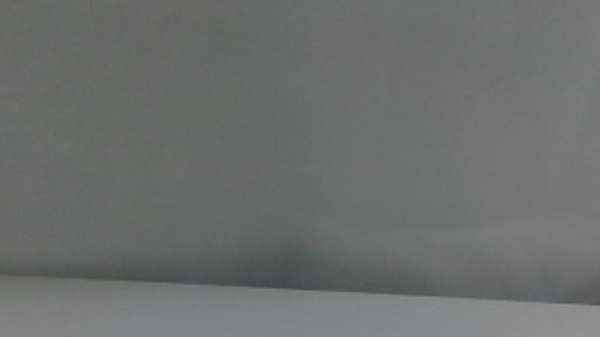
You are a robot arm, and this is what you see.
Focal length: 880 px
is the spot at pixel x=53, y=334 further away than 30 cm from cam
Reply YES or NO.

YES

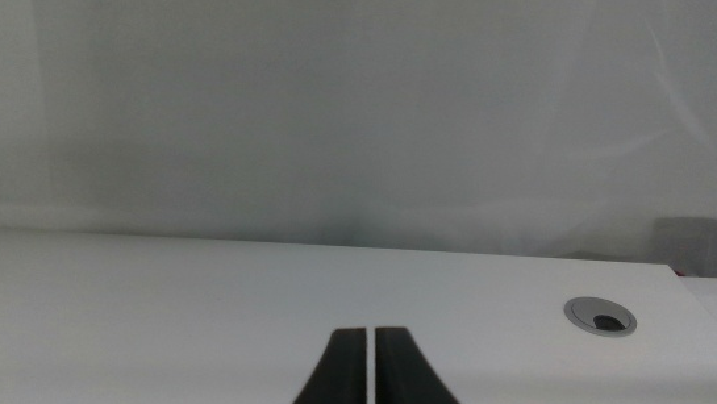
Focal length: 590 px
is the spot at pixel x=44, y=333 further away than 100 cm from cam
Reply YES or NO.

NO

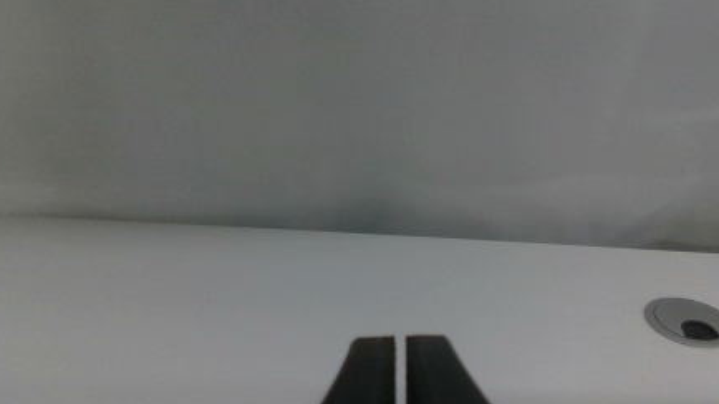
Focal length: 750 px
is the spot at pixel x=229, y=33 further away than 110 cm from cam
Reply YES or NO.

NO

